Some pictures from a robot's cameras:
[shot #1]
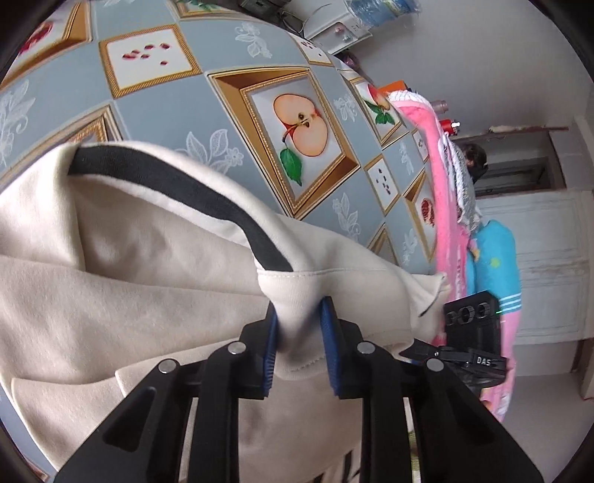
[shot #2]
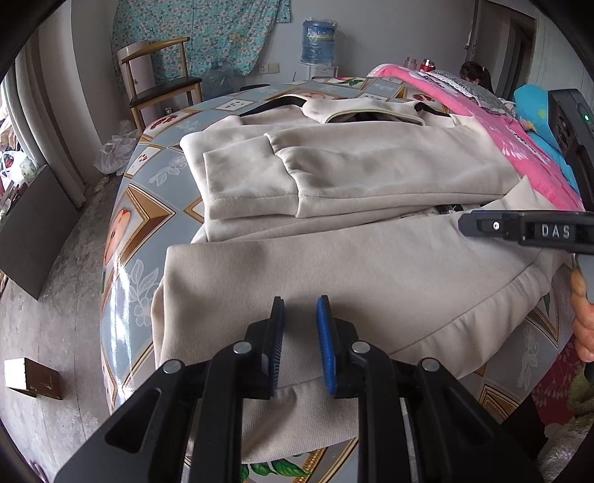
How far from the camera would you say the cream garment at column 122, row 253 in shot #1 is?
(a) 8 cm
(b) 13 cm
a

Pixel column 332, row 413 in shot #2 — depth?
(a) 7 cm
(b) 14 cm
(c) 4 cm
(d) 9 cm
d

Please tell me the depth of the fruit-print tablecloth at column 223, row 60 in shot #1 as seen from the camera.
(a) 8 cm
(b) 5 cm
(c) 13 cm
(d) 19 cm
c

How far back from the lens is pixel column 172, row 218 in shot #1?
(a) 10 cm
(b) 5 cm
a

